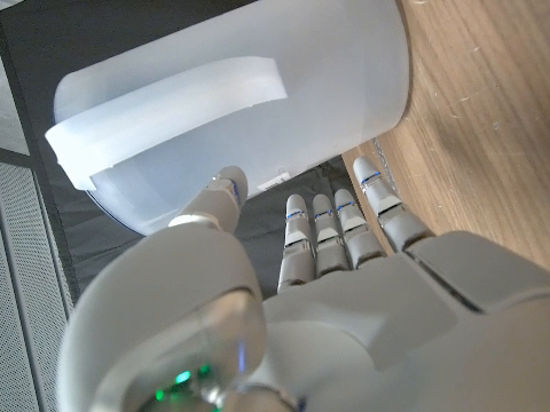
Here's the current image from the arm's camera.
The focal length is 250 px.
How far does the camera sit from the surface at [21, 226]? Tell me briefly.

About 143.2 centimetres.

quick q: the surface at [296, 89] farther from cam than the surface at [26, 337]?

no

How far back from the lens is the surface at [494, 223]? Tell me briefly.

About 16.2 centimetres from the camera.

